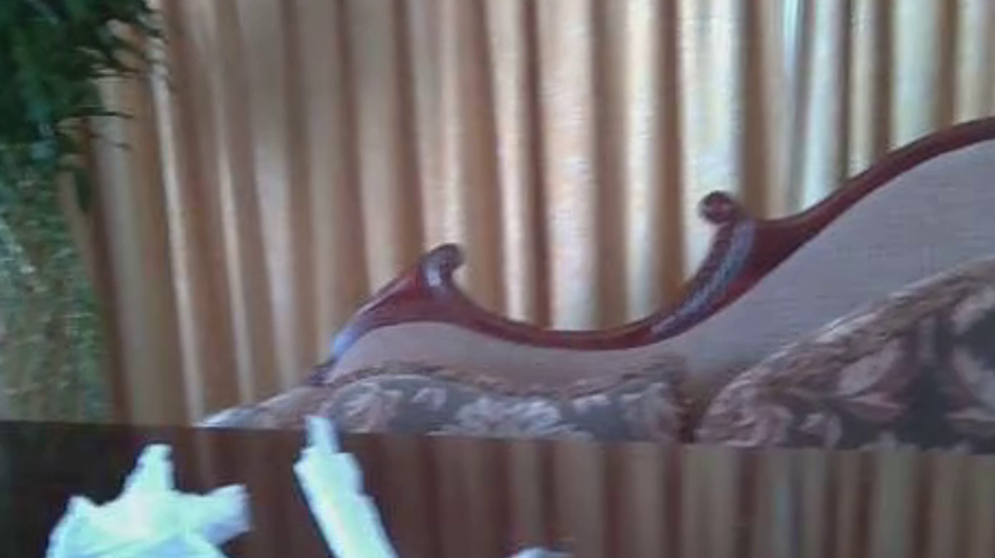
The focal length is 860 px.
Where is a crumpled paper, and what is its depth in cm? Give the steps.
Location: (143, 526)
Opposite edges: (67, 507), (248, 517)
Apparent size = sqrt((248 - 67)^2 + (517 - 507)^2) = 181 px
Physical size: about 7.9 cm
Distance = focal length * physical size / apparent size = 860 * 7.9 / 181 = 37.5 cm
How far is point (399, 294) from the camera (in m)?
1.860
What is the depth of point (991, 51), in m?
1.912
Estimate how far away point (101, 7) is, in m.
1.931
